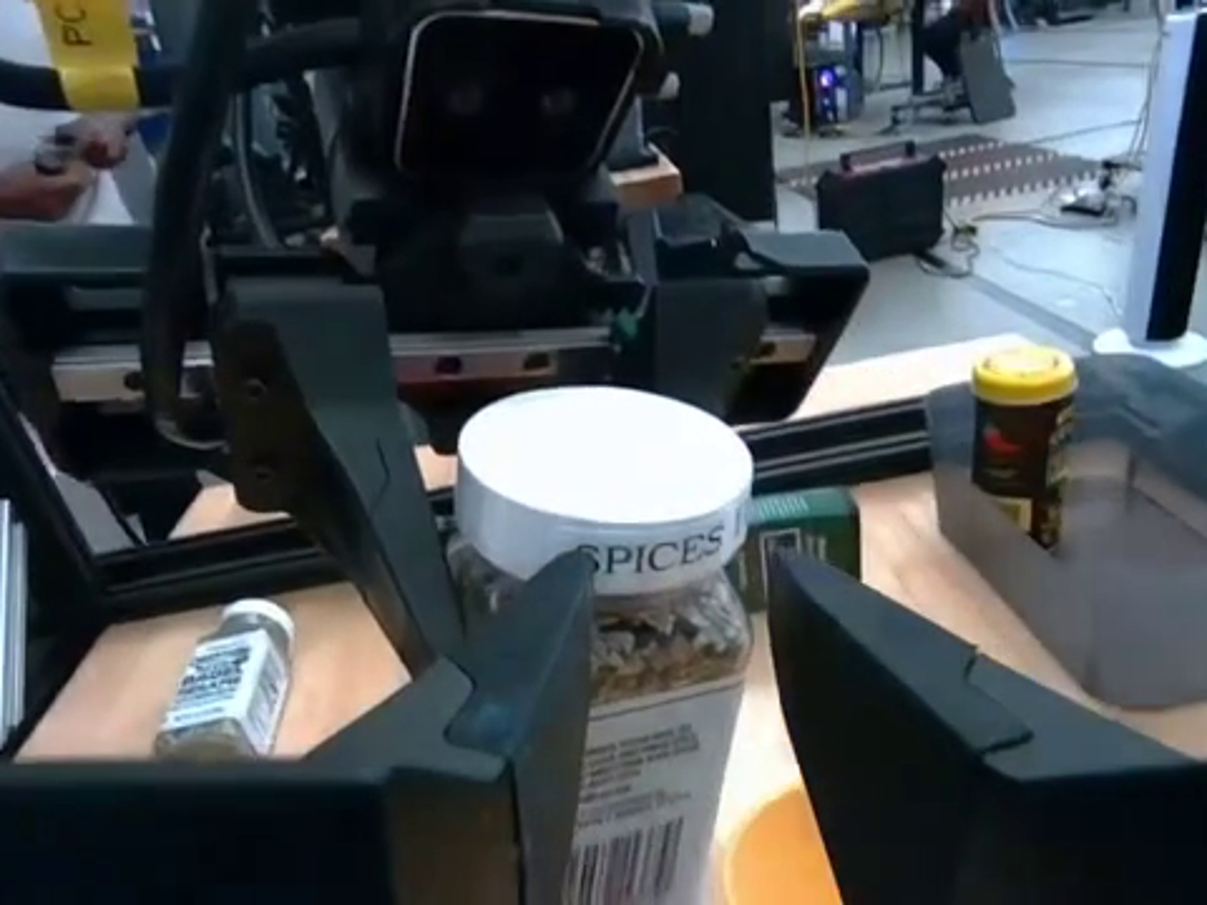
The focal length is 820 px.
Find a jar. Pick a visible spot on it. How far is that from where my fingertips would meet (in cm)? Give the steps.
Where the fingertips would meet: at (674, 589), depth ≈ 10.9 cm
Jar: at (222, 725), depth ≈ 40.0 cm
Ahead = object depth − fingertip depth = 40.0 − 10.9 = 29.1 cm
Right of the fingertips ≈ -19.4 cm
Down from the fingertips ≈ 11.7 cm
Distance = √(ahead² + right² + down²) = √(29.1² + (-19.4)² + 11.7²) = 36.9 cm
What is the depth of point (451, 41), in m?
0.142
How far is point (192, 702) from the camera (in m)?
0.413
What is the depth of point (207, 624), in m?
0.547
